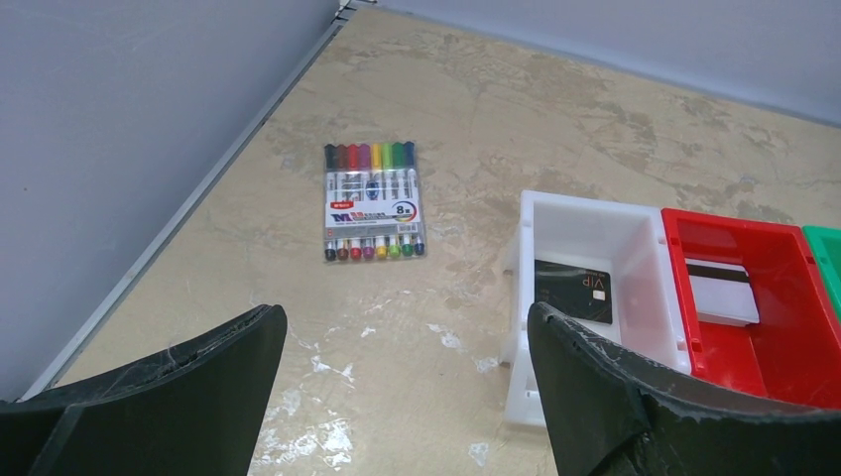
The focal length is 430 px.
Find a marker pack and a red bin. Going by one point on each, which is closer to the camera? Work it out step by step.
Marker pack: pixel (371, 203), depth ≈ 43.0 cm
Red bin: pixel (729, 226), depth ≈ 35.9 cm
Compare the depths: 35.9 < 43.0
Answer: red bin
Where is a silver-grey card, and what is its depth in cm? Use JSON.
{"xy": [724, 293], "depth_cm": 38.6}
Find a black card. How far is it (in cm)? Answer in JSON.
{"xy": [573, 290], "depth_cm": 39.8}
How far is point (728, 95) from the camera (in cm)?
57.6
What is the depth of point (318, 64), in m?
0.561
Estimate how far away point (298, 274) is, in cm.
40.1
